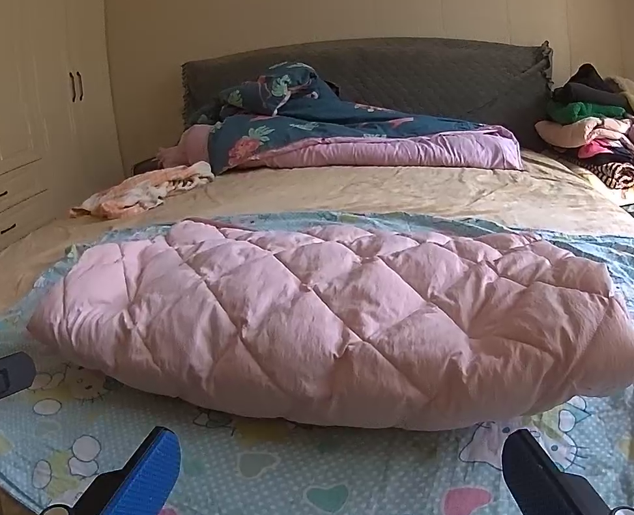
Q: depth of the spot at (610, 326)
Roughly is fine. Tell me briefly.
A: I'd estimate 0.22 m.
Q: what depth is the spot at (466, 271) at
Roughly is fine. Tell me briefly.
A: It's 0.34 m away.
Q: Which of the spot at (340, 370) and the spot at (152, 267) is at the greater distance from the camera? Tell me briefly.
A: The farther one is the spot at (152, 267).
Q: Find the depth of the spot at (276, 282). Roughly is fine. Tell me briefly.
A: 0.33 m, roughly.
